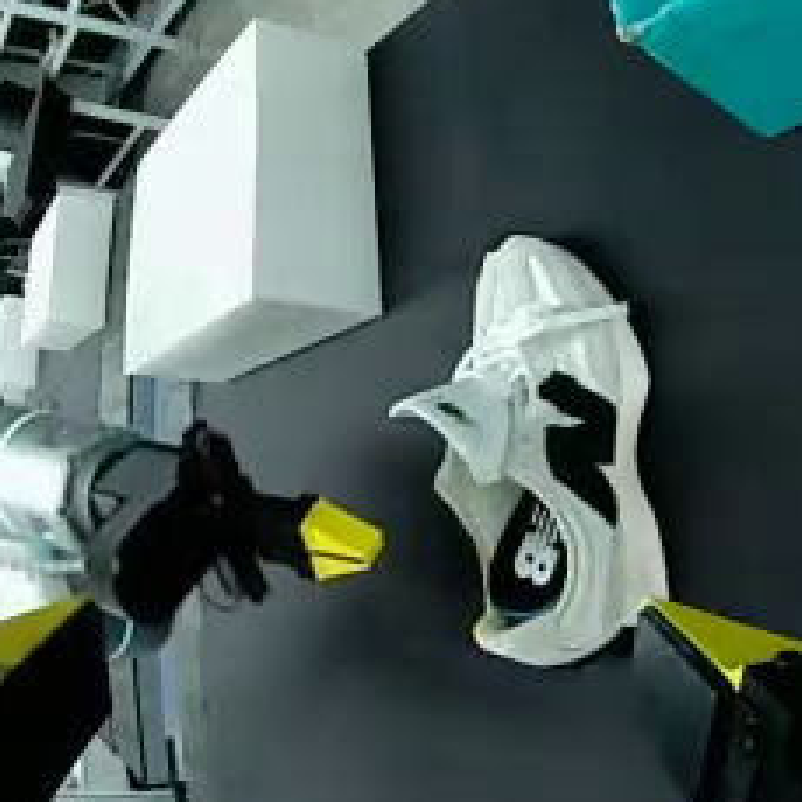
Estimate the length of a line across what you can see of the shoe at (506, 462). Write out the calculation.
Actual size ~ 14.0 cm
Opposite edges: (434, 490), (641, 412)
Size in the image = sqrt((641 - 434)**2 + (490 - 412)**2) = 221 px
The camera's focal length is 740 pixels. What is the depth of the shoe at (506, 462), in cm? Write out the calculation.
Depth = focal length * actual size / size in the image = 740 * 14.0 / 221 = 46.9 cm
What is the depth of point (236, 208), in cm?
67.3
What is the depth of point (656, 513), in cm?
44.1
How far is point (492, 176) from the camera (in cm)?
59.9
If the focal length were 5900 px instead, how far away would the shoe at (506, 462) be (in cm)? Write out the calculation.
Depth = focal length * actual size / size in the image = 5900 * 14.0 / 221 = 373.8 cm
